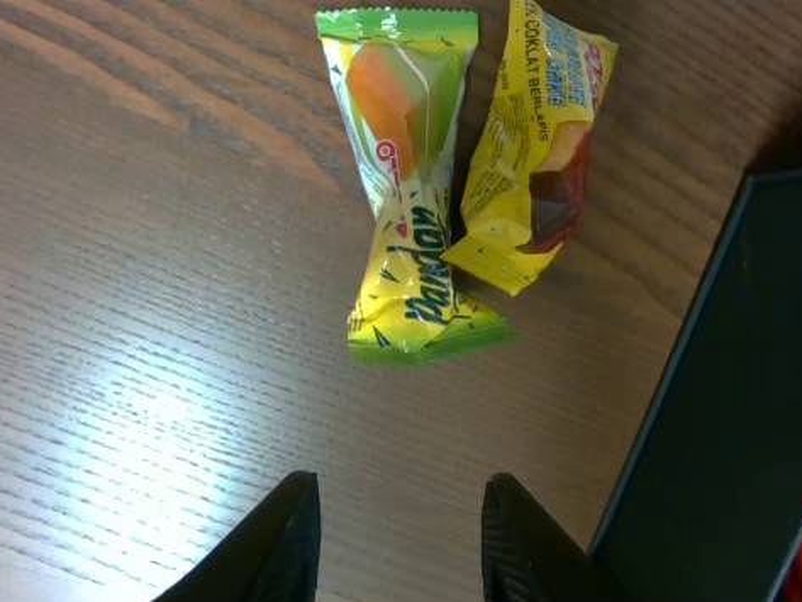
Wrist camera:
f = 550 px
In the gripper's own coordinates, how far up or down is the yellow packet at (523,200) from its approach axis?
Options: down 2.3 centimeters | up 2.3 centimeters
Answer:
up 2.3 centimeters
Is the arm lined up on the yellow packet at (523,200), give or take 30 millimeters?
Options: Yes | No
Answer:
No
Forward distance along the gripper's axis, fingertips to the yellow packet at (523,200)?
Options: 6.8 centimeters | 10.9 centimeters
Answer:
10.9 centimeters
